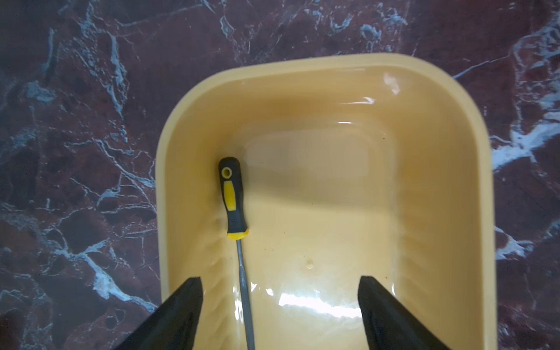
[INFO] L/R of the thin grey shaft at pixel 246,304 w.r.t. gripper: Left
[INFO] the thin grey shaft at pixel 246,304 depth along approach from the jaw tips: 0.038 m
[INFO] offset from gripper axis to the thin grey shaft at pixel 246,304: 0.028 m left / 0.077 m down
